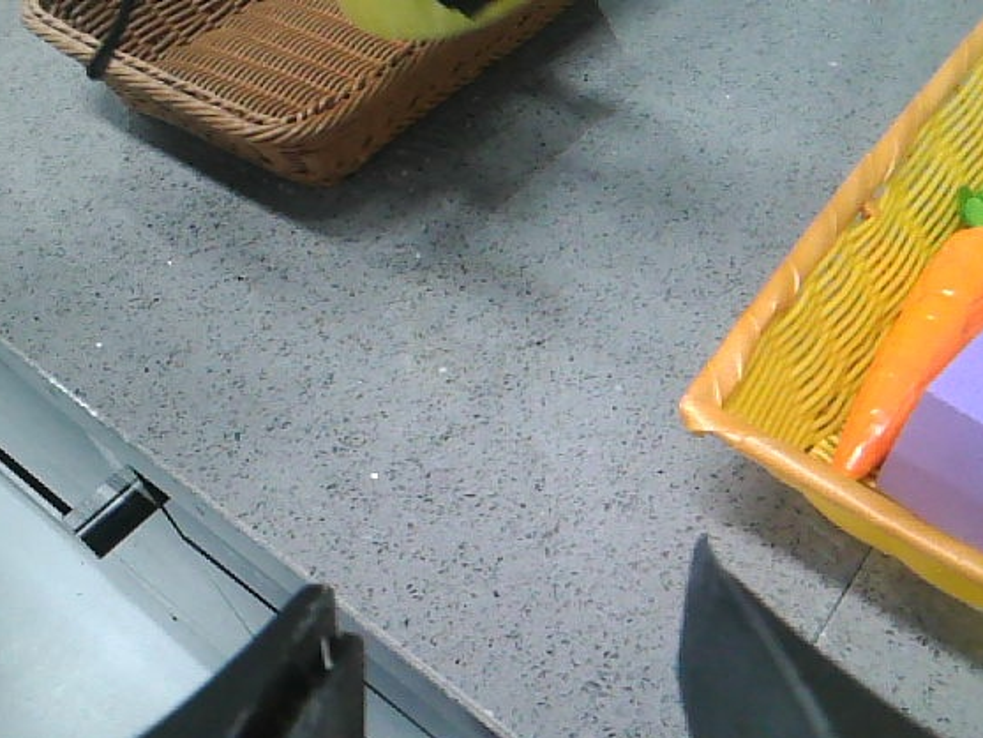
(1) Relative to where the hand is now, is the purple block left or right?
a. right
b. left
Solution: a. right
(2) How far forward must the end effector still travel before its fingertips draw level with the toy carrot at column 975, row 274?
a. 6.3 cm
b. 25.2 cm
c. 12.6 cm
Solution: b. 25.2 cm
(3) In the left-right direction, how far is the toy carrot at column 975, row 274 from the fingers?
a. right by 18.7 cm
b. left by 18.7 cm
Solution: a. right by 18.7 cm
(4) What distance separates the purple block from the camera?
a. 14.3 cm
b. 115.3 cm
c. 57.6 cm
d. 28.7 cm
Solution: d. 28.7 cm
